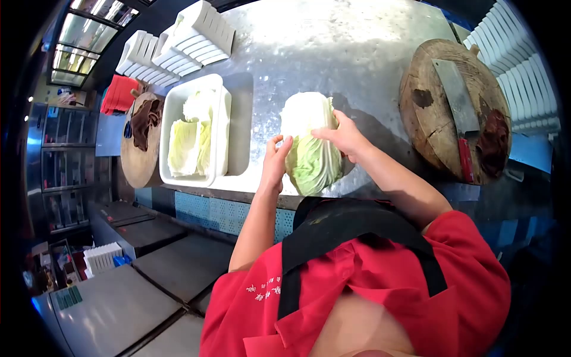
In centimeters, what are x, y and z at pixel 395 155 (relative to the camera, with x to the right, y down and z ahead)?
(29.8, -5.7, 43.4)

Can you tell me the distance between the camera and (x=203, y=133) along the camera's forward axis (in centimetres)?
51.7

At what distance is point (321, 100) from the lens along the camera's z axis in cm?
37.9

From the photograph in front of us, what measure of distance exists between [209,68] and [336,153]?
1.916ft

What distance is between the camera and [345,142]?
0.319m

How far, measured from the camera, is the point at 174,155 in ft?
1.595

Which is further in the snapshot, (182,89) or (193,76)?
(193,76)

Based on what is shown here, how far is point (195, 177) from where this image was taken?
21.43 inches

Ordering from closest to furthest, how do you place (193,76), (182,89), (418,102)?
1. (418,102)
2. (182,89)
3. (193,76)

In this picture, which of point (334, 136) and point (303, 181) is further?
point (303, 181)

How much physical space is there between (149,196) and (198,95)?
1928 millimetres

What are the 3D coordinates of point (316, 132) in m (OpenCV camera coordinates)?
(0.062, -0.089, 0.365)

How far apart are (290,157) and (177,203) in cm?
169.9

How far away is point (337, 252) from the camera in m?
0.214

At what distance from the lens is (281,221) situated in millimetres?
1344

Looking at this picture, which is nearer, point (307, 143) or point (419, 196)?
point (419, 196)

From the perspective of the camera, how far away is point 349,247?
20.9cm

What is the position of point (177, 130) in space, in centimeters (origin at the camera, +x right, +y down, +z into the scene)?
(-32.8, -13.7, 47.1)

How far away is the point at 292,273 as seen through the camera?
0.691 ft

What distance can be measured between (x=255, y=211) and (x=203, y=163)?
295 millimetres

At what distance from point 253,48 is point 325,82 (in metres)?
0.293

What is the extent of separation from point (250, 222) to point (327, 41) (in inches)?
21.98

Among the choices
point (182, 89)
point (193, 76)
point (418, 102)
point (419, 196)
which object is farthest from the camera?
point (193, 76)
